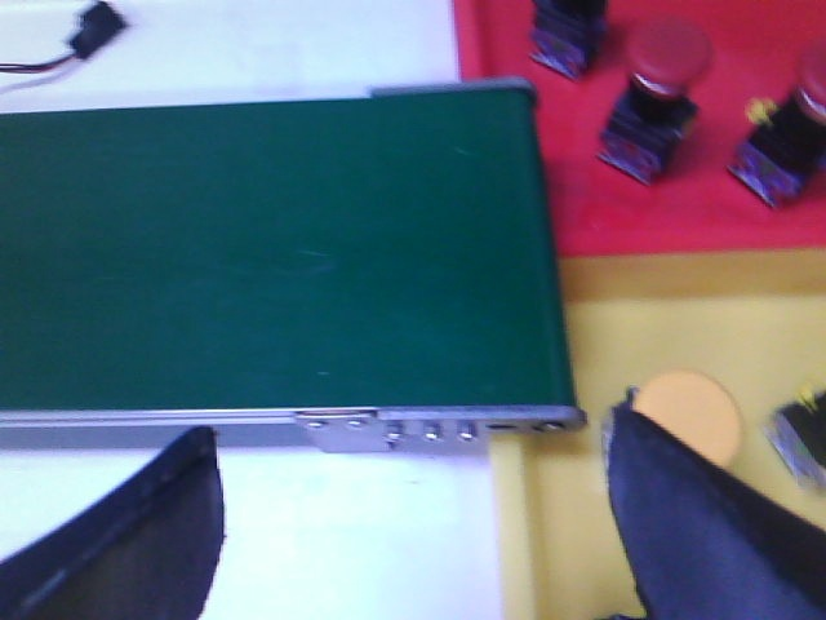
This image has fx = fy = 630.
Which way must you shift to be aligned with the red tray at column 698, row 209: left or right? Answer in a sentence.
To grasp the red tray at column 698, row 209, the jaws have to slide right.
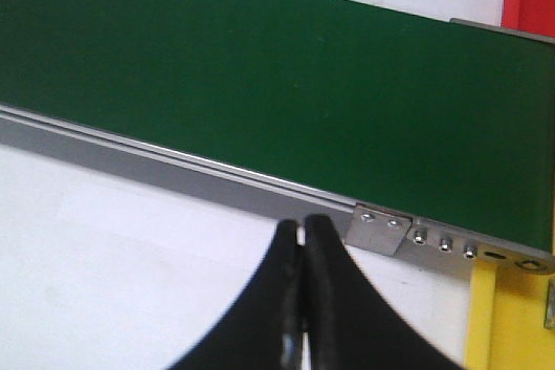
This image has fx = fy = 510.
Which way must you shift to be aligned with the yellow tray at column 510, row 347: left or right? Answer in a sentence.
To grasp the yellow tray at column 510, row 347, the jaws have to slide right.
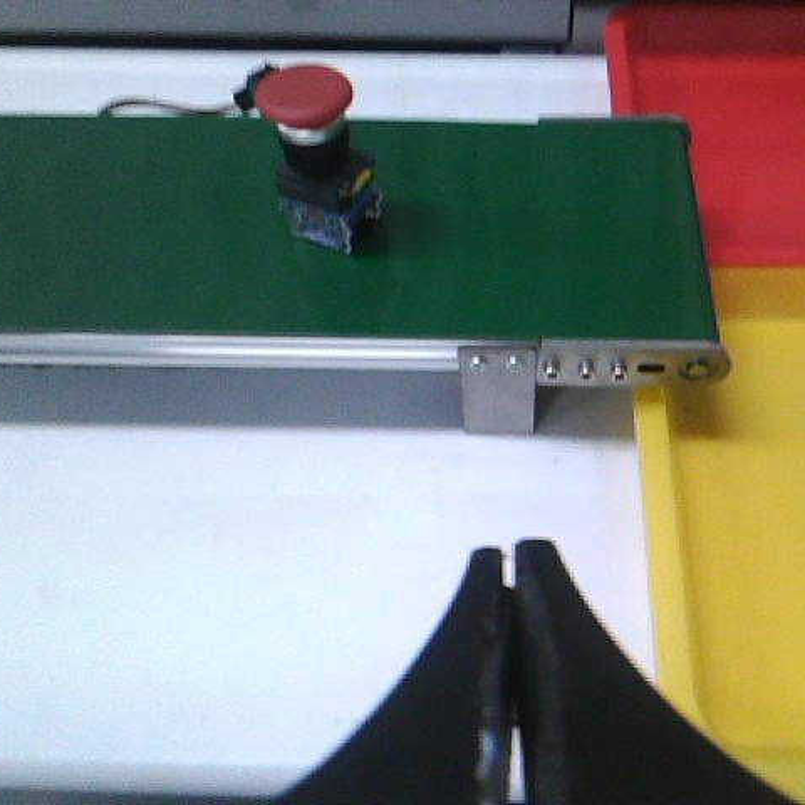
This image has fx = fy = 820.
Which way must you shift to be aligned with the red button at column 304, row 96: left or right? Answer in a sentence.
To grasp the red button at column 304, row 96, the jaws have to slide left.
